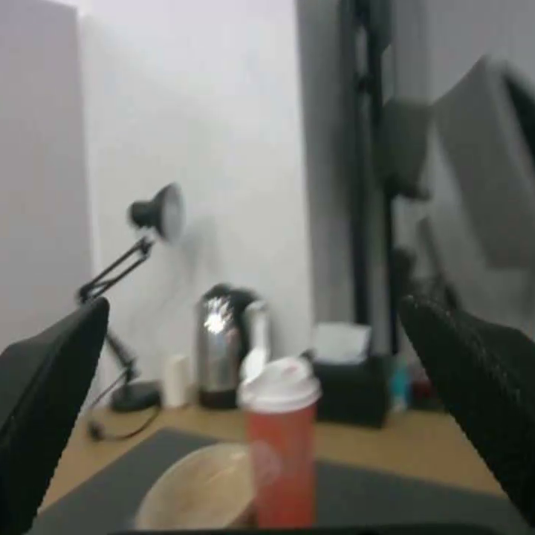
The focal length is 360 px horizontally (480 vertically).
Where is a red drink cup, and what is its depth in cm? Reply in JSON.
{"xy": [280, 446], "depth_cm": 37.9}
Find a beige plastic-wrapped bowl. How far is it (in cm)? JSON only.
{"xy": [200, 495], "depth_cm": 52.9}
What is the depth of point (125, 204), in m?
1.280
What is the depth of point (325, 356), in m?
0.853
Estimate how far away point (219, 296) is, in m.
0.949
